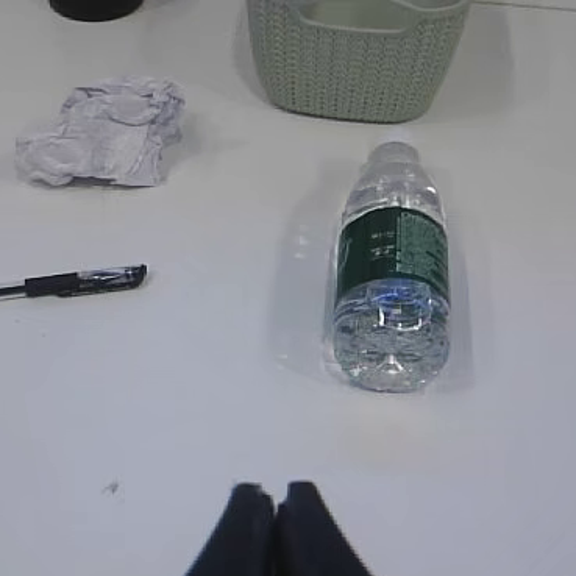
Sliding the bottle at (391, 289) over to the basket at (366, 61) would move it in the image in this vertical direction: up.
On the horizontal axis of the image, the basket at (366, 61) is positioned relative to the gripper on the right.
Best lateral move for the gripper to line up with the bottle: right.
